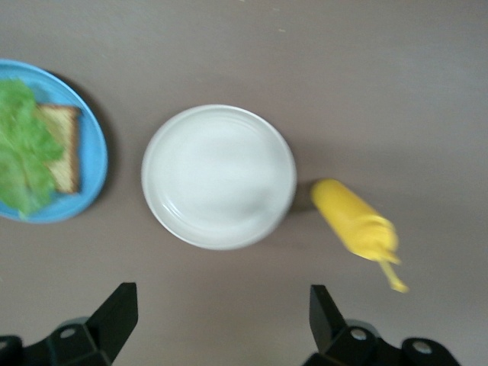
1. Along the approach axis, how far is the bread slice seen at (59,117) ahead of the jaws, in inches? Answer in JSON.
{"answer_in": 8.2}
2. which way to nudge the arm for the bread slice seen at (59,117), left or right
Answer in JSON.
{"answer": "left"}
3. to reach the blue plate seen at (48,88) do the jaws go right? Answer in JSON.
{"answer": false}
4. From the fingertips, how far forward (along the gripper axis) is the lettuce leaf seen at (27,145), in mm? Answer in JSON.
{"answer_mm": 195}
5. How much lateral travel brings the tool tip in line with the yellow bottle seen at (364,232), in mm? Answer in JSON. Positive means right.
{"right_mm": 131}
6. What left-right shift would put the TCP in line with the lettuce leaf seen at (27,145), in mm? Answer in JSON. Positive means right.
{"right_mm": -246}
